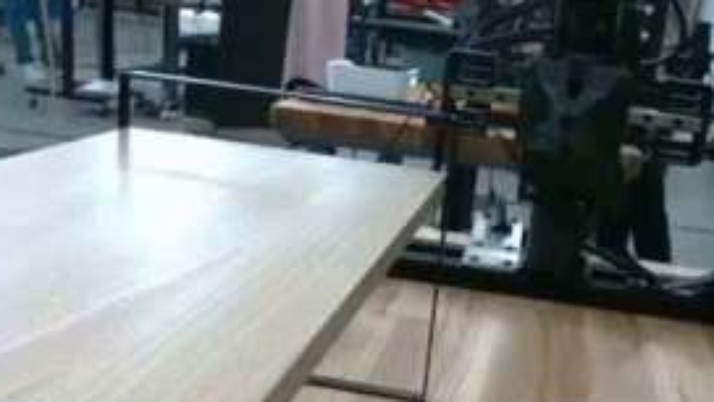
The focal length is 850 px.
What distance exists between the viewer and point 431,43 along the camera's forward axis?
3.294 metres

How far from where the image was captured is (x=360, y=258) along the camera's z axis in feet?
1.099

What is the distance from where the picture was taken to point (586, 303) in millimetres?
745

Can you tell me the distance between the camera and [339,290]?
0.301 m

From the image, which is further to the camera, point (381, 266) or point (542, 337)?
point (542, 337)

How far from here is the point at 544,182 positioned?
0.707 meters

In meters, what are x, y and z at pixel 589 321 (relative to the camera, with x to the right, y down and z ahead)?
(0.199, 0.103, 0.706)

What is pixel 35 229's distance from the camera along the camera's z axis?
0.339 m

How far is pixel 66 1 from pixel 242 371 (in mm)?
5141

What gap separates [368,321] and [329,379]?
0.378ft

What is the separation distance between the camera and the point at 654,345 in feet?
2.166

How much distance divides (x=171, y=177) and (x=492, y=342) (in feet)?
1.002

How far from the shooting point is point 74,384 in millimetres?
222

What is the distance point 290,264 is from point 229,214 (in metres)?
0.070

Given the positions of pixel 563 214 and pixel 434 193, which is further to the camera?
pixel 563 214

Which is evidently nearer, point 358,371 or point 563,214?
point 358,371

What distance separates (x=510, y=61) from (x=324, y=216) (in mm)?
281

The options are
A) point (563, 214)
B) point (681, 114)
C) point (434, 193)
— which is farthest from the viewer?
point (563, 214)

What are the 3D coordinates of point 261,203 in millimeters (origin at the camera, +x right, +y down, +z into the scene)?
(-42, 2, 402)

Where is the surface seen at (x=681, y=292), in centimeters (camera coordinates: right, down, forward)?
(29.0, 8.1, 72.7)

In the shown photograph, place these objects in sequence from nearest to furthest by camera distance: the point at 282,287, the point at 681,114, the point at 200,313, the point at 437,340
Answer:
the point at 200,313, the point at 282,287, the point at 681,114, the point at 437,340

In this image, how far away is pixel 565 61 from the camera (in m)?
0.562
